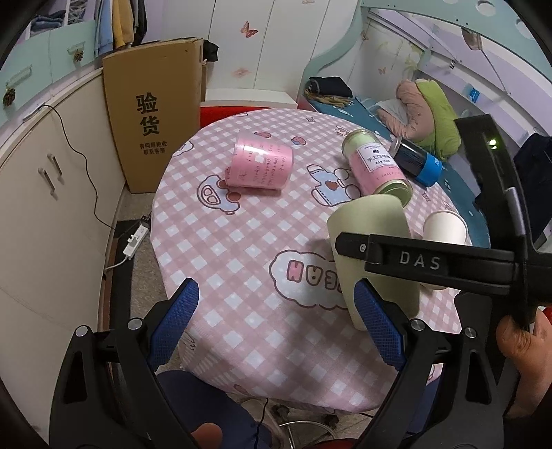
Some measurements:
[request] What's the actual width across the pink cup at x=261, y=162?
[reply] roughly 6.6 cm
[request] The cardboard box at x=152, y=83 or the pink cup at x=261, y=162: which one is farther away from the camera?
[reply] the cardboard box
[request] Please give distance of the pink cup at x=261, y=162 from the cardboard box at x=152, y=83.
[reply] roughly 84.8 cm
